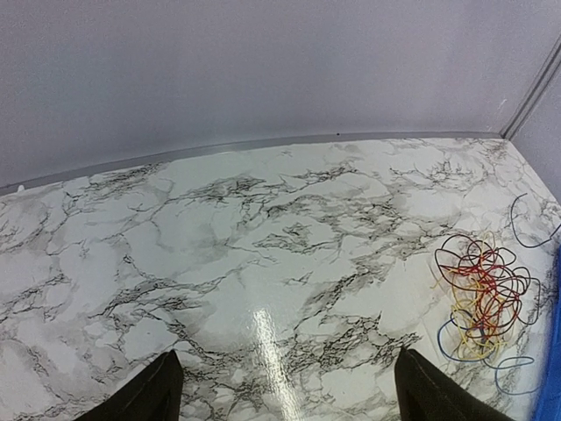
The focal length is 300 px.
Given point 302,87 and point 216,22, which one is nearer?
point 216,22

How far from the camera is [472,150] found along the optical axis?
21.00 inches

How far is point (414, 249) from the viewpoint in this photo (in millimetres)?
363

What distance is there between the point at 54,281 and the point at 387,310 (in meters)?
0.386

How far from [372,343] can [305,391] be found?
0.087 m

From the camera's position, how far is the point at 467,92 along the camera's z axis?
494 millimetres

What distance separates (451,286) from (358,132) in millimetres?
312

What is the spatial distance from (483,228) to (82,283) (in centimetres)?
56.5

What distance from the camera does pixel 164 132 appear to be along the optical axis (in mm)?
395

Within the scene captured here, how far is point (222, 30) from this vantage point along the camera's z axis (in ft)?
0.986

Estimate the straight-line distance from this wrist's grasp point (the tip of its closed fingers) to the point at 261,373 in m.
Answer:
0.189

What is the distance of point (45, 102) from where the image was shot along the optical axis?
0.913ft

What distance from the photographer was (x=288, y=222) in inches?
14.24

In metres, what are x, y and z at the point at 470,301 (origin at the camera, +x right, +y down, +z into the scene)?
(0.241, 0.110, 0.325)

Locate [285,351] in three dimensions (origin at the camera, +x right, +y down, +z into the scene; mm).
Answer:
(-1, 131, 270)

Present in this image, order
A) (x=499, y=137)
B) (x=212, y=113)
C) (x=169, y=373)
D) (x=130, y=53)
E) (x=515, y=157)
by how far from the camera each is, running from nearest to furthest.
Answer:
(x=169, y=373) → (x=130, y=53) → (x=212, y=113) → (x=515, y=157) → (x=499, y=137)

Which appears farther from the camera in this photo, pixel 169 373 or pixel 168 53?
pixel 168 53

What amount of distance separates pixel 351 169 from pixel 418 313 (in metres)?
0.229

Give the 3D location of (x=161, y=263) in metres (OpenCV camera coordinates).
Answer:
(-0.138, 0.052, 0.306)

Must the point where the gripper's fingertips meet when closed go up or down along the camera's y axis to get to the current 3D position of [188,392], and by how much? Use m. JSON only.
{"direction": "down", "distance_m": 0.110}

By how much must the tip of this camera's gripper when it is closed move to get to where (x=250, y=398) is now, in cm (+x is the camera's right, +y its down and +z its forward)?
(-3.4, 11.5, 14.5)

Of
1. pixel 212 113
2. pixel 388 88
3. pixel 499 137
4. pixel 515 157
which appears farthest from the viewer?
pixel 499 137

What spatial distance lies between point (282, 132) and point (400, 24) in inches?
10.00

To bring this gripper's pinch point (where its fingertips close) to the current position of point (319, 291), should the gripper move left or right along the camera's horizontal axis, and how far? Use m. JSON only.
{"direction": "right", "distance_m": 0.035}

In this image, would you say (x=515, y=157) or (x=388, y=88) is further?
(x=515, y=157)

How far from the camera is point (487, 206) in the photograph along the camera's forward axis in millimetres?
438

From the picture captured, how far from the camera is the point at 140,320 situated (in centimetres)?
26.5
